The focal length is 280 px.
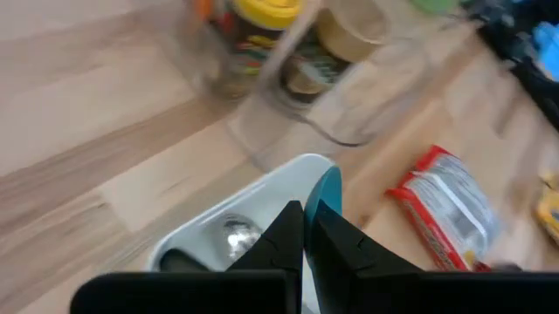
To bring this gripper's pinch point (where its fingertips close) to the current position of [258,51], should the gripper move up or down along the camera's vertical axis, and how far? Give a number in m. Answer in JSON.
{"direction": "up", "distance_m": 0.100}

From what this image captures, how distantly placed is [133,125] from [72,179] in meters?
0.06

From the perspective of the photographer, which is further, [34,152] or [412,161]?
[412,161]

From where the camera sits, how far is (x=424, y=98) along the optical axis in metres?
0.43

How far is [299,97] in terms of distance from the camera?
0.937 ft

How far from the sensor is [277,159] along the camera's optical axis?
0.28 metres

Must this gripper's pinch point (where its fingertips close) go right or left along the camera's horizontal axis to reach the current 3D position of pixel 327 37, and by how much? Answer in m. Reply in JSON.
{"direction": "right", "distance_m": 0.026}

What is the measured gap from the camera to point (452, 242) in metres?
0.30

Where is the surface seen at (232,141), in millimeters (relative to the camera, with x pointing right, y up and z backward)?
(-46, 17, -266)

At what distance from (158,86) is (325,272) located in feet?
0.77

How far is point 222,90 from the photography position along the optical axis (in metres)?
0.26

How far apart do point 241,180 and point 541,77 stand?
27.33 inches

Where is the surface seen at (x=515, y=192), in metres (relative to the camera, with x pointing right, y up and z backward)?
(0.376, -0.052, -0.448)

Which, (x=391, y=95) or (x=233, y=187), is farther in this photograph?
(x=391, y=95)

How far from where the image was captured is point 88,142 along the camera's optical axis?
214mm

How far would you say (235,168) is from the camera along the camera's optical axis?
0.26 m

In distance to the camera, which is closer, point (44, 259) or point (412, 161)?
point (44, 259)

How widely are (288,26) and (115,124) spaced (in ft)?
0.51

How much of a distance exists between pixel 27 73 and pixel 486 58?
719mm

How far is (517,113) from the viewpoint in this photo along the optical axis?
543 millimetres

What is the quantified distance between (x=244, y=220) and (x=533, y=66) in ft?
2.35

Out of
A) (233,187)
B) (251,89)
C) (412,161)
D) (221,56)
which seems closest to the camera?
(221,56)

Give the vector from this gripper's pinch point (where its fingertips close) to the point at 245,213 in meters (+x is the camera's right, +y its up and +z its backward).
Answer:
(-0.039, -0.024, -0.120)

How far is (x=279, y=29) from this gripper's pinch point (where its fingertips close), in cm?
13.7

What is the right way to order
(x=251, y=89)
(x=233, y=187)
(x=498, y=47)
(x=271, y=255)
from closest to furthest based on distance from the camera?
(x=271, y=255) < (x=233, y=187) < (x=251, y=89) < (x=498, y=47)

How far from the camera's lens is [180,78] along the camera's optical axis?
26.4 centimetres

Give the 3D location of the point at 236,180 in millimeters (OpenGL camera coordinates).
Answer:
(-41, -18, -255)
